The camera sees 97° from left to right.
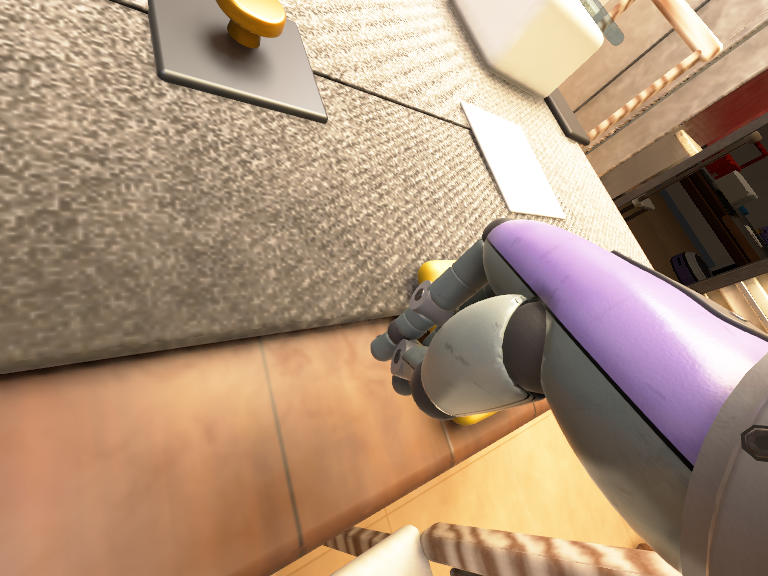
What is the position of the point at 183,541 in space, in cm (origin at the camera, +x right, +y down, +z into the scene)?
(-9.7, 12.3, 16.3)

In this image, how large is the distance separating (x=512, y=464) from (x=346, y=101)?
1.452 m

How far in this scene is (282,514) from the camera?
0.623 ft

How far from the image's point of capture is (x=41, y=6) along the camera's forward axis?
0.220 metres

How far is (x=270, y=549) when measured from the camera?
18.0cm

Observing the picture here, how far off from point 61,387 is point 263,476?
0.109 metres

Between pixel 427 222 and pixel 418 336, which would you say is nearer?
pixel 418 336

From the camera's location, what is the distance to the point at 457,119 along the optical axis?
1.636ft

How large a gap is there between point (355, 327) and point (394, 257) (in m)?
0.076

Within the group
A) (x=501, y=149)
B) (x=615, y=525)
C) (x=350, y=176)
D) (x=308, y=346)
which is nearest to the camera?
(x=308, y=346)

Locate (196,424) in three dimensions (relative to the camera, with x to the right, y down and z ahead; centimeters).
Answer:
(-10.3, 7.5, 18.6)

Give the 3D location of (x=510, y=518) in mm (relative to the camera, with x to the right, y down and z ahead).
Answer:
(463, 844, 1237)

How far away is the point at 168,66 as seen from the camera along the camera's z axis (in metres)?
0.247

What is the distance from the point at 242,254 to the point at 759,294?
2.396m

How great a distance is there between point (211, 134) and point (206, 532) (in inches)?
9.99

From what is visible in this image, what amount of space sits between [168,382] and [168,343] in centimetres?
2.3

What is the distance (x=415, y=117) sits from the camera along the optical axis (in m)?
0.438

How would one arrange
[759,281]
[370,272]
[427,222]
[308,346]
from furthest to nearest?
[759,281], [427,222], [370,272], [308,346]

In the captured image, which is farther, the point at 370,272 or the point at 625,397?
the point at 370,272

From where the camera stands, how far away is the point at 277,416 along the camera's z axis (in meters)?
0.210

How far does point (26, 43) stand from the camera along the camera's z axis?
20.5 centimetres

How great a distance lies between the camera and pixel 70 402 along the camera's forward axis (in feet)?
0.532
